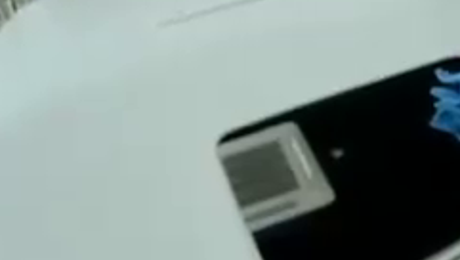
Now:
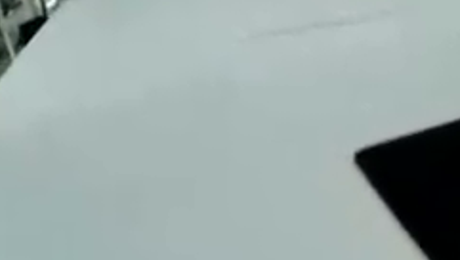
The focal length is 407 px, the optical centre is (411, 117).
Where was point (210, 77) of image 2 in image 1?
[115, 68]
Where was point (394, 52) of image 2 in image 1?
[303, 21]
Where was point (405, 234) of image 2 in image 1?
[252, 230]
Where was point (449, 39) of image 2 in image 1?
[370, 2]
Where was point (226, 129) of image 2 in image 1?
[112, 120]
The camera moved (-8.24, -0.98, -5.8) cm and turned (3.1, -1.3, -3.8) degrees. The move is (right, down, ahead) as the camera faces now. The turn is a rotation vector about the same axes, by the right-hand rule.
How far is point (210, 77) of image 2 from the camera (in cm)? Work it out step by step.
In image 1: (115, 68)
Lens distortion: too large to triangulate
Depth by eye ~ 42.8 cm
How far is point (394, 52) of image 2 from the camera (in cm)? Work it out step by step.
In image 1: (303, 21)
Lens distortion: too large to triangulate
Depth by eye ~ 49.9 cm
